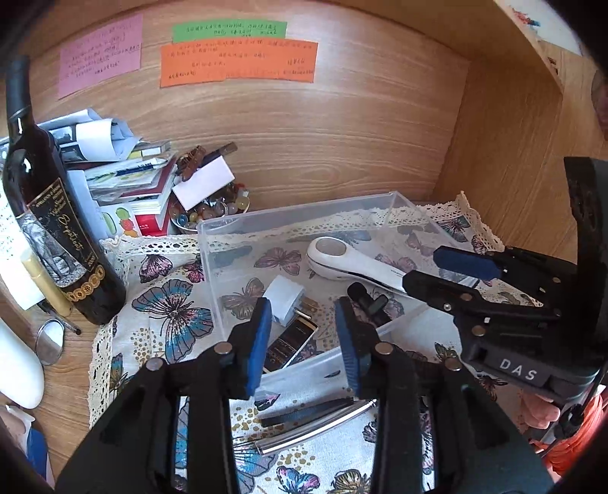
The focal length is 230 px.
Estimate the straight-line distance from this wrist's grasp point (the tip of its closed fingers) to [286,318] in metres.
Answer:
0.075

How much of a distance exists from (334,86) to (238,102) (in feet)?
0.448

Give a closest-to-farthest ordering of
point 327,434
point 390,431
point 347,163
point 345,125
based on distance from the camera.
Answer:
point 390,431 < point 327,434 < point 345,125 < point 347,163

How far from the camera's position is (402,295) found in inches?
9.71

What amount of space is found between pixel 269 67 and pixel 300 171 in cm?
16.9

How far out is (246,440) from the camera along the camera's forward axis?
12.9cm

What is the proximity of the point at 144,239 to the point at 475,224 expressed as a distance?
0.519m

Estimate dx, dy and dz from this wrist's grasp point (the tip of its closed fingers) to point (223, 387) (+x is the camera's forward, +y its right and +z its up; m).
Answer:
(-0.070, -0.025, -0.010)

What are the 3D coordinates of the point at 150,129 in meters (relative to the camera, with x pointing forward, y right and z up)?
(0.235, -0.207, 0.156)

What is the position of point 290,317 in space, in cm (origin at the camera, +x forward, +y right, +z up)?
(20.6, -1.3, -6.5)

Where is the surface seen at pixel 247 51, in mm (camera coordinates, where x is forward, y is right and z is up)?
(210, -72, 243)

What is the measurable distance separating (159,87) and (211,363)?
31.6 centimetres

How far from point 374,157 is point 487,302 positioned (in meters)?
0.340

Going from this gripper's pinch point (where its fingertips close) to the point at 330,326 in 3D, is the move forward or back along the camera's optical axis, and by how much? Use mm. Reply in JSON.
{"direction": "forward", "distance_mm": 87}

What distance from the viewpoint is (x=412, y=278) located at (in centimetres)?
13.6

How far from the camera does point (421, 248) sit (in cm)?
27.3

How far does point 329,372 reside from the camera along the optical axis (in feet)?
0.595

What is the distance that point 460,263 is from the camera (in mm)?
145

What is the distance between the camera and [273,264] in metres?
0.273

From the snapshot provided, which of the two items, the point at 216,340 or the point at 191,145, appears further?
the point at 191,145

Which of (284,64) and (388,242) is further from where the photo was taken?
(388,242)

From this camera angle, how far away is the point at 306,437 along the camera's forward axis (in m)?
0.134

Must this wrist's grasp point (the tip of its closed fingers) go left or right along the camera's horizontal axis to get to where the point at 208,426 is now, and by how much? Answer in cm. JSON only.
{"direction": "left", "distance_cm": 2.4}

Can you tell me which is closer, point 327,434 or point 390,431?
point 390,431

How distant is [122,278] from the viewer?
0.218 metres

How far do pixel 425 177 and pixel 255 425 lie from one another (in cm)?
50.7

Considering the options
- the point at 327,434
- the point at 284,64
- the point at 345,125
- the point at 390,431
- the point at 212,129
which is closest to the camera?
the point at 390,431
